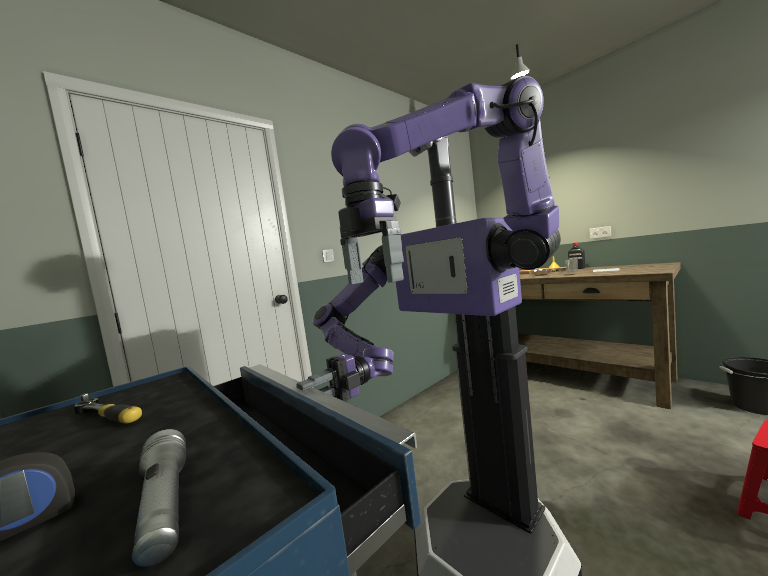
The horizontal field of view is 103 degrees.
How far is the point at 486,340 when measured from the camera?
3.260 ft

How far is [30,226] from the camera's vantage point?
1.142 m

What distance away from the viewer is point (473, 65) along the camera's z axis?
88.43 inches

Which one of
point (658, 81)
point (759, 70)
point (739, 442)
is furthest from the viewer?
point (658, 81)

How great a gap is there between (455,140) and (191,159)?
7.961ft

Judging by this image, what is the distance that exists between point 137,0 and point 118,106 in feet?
1.668

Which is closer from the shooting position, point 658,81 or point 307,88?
point 307,88

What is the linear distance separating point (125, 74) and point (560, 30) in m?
2.488

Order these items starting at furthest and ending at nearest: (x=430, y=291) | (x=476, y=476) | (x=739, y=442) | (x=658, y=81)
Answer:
(x=658, y=81) > (x=739, y=442) > (x=476, y=476) > (x=430, y=291)

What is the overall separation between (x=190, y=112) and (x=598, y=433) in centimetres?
281.5

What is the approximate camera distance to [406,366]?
99.04 inches

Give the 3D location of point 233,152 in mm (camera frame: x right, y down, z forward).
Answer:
(-807, -726, 1633)

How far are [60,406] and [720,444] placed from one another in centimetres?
266.3

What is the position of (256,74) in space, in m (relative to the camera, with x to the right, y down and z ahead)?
(-0.720, -1.206, 1.721)

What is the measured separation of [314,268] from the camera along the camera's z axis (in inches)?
76.80

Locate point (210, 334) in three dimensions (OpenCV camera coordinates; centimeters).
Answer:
(-88.0, 23.6, 154.5)

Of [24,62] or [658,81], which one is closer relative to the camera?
[24,62]

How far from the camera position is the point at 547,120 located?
267.6 cm

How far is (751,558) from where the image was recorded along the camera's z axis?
1.047 m

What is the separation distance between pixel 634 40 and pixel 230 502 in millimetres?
3375

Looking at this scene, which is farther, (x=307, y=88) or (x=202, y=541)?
(x=307, y=88)

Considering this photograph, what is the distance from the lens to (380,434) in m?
0.436

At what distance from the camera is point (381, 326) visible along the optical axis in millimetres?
2334
